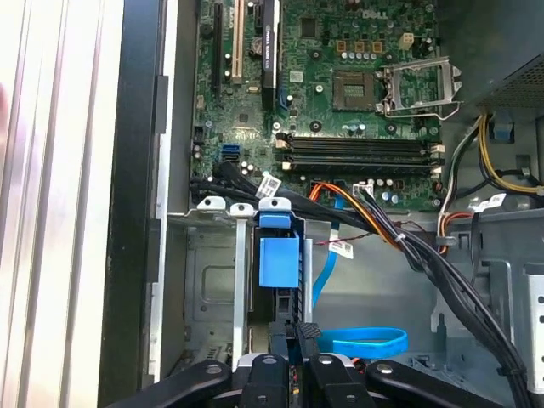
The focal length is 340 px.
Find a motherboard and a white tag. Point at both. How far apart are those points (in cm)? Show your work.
Motherboard: at (318, 89), depth ≈ 34.0 cm
White tag: at (342, 248), depth ≈ 28.0 cm
Difference in the image plane ≈ 15.4 cm
Depth difference = 34.0 - 28.0 = 6.0 cm
Total distance = √(difference in the image plane² + depth difference²) = √(15.4² + 6.0²) = 16.5 cm
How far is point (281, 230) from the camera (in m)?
0.187
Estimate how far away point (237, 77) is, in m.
0.328
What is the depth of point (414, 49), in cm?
34.6
